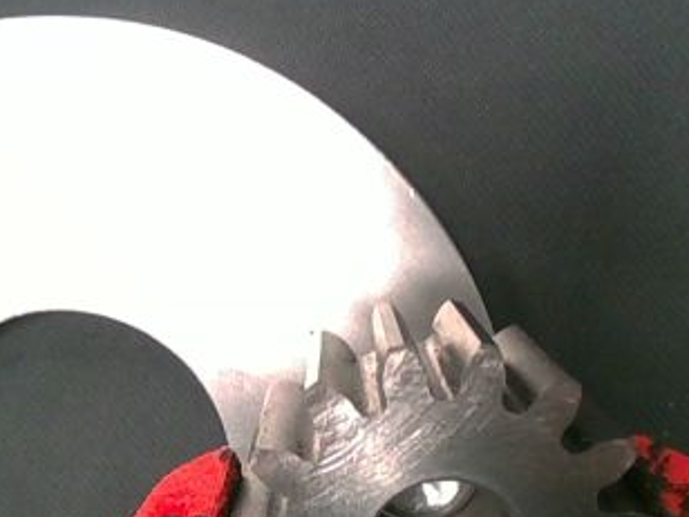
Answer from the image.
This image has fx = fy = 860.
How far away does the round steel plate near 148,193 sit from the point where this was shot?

Around 0.130 metres.

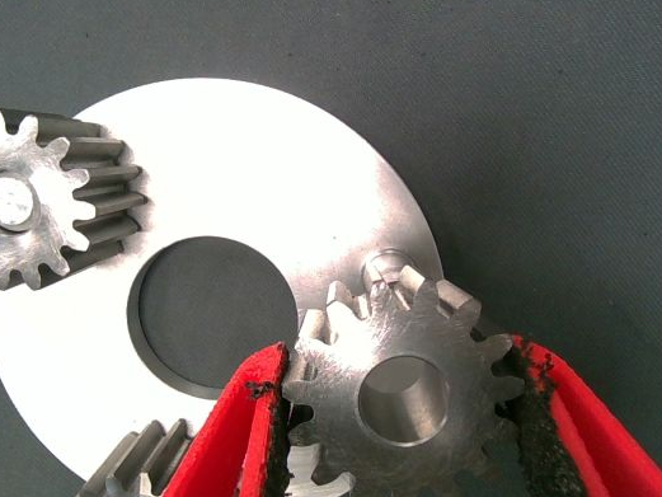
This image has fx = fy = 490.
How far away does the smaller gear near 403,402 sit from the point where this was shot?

Around 0.091 metres.

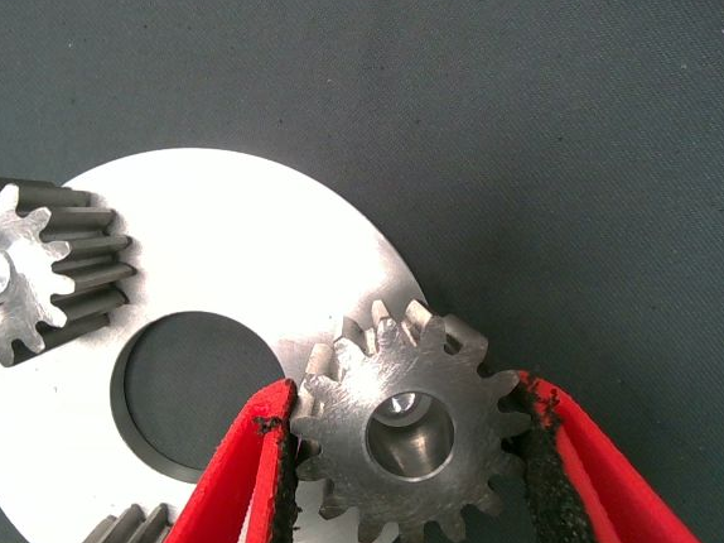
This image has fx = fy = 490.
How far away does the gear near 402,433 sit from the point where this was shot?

Around 0.093 metres.

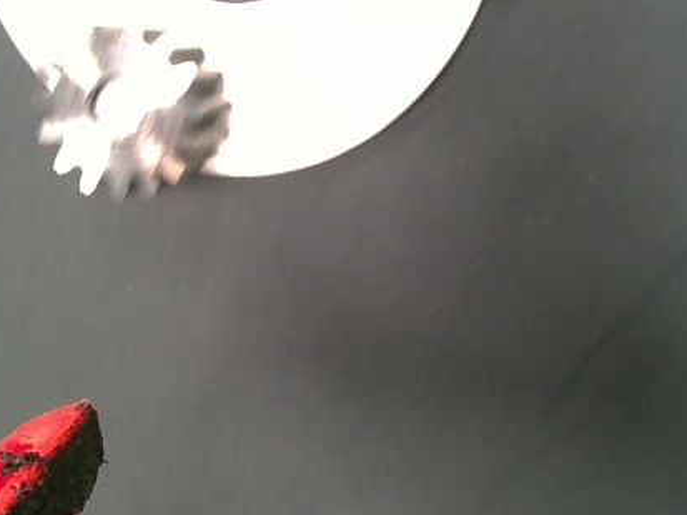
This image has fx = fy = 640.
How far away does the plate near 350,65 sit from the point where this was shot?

Around 0.169 metres.

